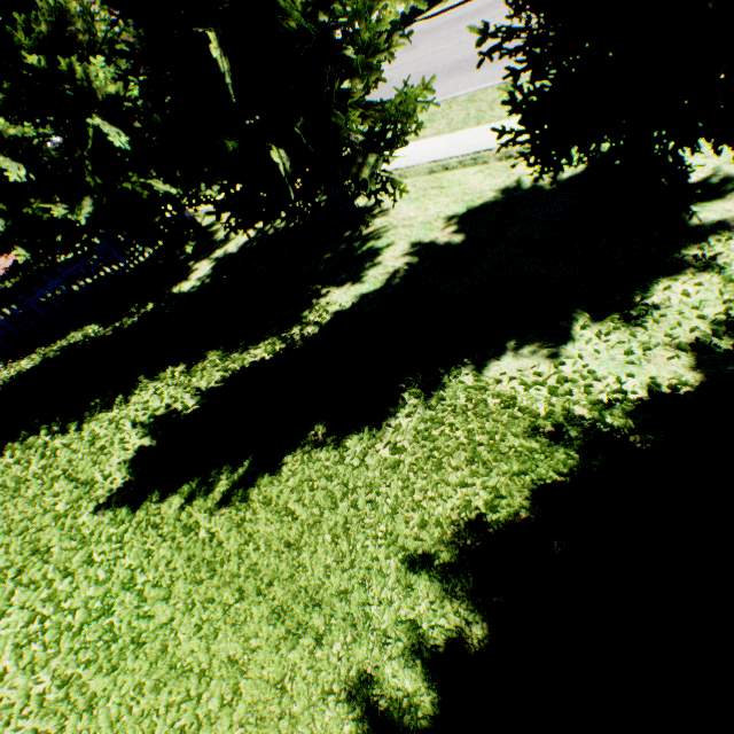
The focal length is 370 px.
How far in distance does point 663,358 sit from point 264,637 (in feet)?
15.7

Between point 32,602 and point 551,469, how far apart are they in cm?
598

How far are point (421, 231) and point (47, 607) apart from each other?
7.79 meters

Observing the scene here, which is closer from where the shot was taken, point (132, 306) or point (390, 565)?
point (390, 565)

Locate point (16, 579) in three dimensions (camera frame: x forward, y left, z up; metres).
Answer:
(4.60, 4.39, -2.67)

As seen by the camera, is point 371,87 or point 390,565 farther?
point 371,87

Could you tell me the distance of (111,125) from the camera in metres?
8.12

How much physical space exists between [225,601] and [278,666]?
88 cm

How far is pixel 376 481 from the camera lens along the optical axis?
3865 mm

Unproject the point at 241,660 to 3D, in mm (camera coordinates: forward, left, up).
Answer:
(3191, 1092, -2548)

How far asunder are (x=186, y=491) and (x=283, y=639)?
92.5 inches

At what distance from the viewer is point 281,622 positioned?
3.23 meters

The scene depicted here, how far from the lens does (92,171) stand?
26.7ft

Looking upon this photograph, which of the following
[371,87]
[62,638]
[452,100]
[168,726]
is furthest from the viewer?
[452,100]

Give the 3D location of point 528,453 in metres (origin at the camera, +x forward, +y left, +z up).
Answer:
(3.50, -1.54, -0.83)

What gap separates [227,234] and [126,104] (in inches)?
190

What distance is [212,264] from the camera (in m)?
10.2

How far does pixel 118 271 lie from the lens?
11.7 m

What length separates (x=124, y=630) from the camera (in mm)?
3668

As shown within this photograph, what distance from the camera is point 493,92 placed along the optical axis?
9.14 meters

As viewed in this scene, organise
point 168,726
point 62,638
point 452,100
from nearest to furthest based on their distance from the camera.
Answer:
1. point 168,726
2. point 62,638
3. point 452,100

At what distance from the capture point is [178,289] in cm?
1011

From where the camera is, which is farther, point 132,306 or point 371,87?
point 132,306
